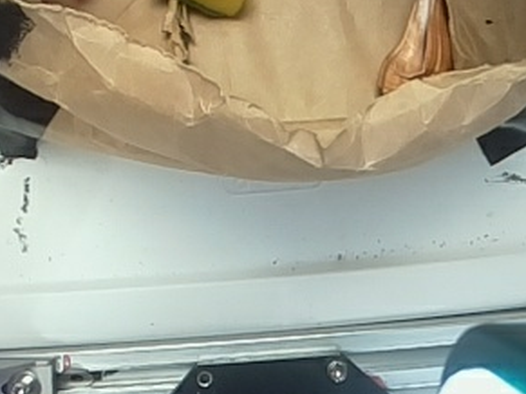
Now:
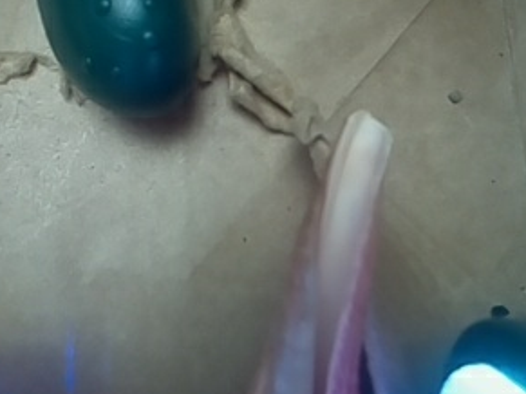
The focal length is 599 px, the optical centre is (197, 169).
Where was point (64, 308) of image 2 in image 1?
[341, 14]
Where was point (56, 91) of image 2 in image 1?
out of view
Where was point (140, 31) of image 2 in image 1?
out of view
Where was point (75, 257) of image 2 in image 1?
out of view
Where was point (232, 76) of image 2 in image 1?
out of view
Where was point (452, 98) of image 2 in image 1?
out of view
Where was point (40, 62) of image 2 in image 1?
out of view
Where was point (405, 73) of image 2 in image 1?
out of view
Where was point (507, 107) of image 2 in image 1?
out of view
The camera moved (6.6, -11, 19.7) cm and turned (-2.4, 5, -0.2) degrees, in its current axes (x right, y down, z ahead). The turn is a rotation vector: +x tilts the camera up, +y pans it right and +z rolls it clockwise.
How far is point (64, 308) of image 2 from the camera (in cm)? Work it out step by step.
In image 1: (341, 14)
Lens distortion: small
With the camera's turn undone = (341, 14) rotated by (2.4, -5, 0.2) degrees = (289, -10)
Parallax in y = -10 − 308 = -318 px
Pixels from centre = -10 − 169 = -179 px
Depth = (focal length × move down − pixels from centre × move ahead) / parallax = (599 × (-11) − (-179) × 19.7) / (-318) = (-6589 − (-3526.3)) / (-318) = -3062.7 / (-318) = 9.6 cm
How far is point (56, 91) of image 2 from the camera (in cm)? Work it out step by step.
In image 1: out of view, so can't triangulate
Depth ≈ 9.8 cm
